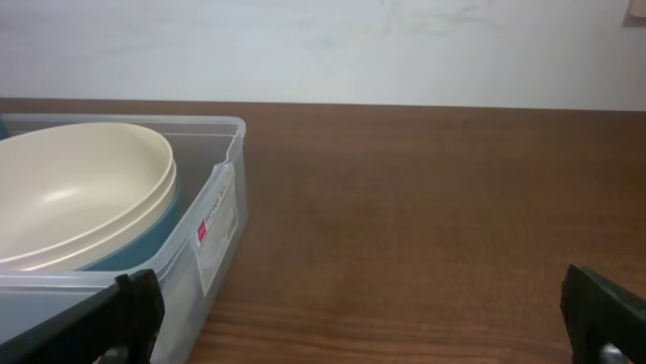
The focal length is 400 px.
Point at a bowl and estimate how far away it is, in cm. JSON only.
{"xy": [67, 182], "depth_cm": 34.6}
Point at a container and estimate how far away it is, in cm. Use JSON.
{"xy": [12, 298], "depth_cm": 20.3}
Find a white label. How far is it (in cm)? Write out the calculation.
Location: (218, 225)
Edge pixels: (199, 276), (233, 176)
Apparent span = √((233 - 199)² + (276 - 176)²) = 106 px
True span ≈ 8.0 cm
Depth = focal length · true span / apparent span = 400 · 8.0 / 106 = 30.2 cm
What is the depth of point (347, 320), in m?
0.283
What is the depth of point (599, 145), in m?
0.498
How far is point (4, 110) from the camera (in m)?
0.624
